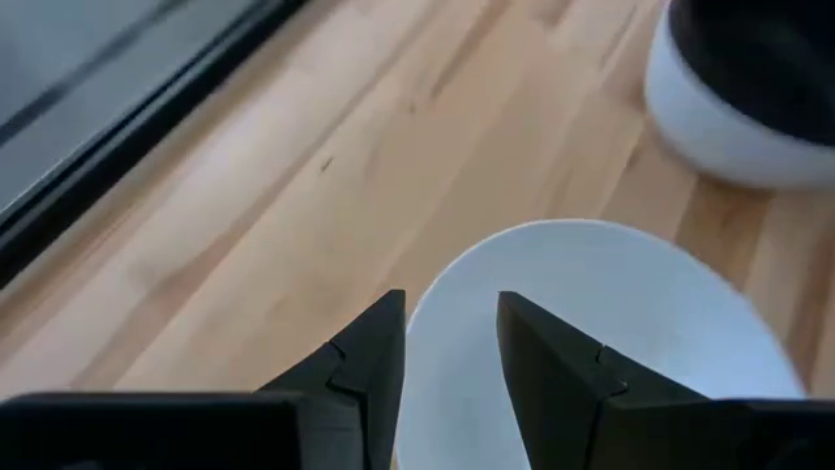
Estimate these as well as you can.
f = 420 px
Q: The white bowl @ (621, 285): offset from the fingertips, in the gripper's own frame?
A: Right: 95mm / down: 42mm / forward: 102mm.
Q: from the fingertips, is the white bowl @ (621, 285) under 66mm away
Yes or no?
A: No.
